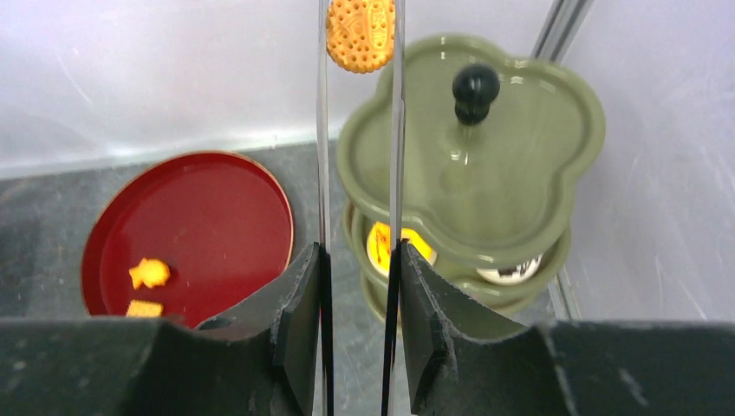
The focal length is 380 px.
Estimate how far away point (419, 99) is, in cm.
31.2
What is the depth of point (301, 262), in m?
0.121
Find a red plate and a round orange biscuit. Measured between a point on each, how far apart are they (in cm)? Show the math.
Red plate: pixel (200, 217), depth ~ 55.9 cm
Round orange biscuit: pixel (360, 19), depth ~ 12.9 cm
Offset in the image plane ~ 25.7 cm
Depth offset = 55.9 - 12.9 = 43.0 cm
Straight-line distance = sqrt(offset in the image plane**2 + depth offset**2) = sqrt(25.7**2 + 43.0**2) = 50.1 cm
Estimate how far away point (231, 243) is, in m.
0.538
